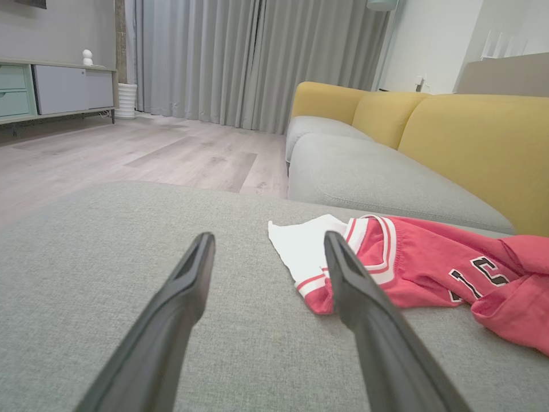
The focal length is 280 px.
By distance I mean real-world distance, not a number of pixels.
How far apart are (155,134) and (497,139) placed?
2.48 metres

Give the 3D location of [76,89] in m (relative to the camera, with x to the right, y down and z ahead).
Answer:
(-1.534, -0.904, 2.110)

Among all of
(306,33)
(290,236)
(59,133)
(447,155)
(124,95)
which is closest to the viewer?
(290,236)

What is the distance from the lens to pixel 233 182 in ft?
5.47

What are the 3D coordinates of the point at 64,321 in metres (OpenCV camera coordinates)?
(-0.158, 0.087, 0.197)

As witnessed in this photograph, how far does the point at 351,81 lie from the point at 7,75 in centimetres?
327.3

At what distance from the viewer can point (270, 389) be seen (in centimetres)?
17.8

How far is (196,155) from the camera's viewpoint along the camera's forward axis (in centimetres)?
210.2

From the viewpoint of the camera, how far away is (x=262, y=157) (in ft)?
7.88

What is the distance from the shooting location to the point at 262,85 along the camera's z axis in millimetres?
3572

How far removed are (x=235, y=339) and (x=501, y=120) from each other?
1.11 m

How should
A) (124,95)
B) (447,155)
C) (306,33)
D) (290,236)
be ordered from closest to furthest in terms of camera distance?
(290,236) < (447,155) < (124,95) < (306,33)

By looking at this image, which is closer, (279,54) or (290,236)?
(290,236)

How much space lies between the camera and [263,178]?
1.85 m

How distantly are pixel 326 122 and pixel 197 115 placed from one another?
6.906ft

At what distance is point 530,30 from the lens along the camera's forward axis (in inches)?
60.74

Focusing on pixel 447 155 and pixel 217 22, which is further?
pixel 217 22

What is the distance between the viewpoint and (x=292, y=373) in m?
0.19

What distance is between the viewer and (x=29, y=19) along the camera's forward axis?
1.95 m

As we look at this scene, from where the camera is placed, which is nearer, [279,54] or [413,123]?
[413,123]

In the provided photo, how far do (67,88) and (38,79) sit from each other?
0.899 ft

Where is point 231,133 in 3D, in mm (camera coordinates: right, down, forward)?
(-493, -834, 3245)

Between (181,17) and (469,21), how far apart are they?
3037 mm
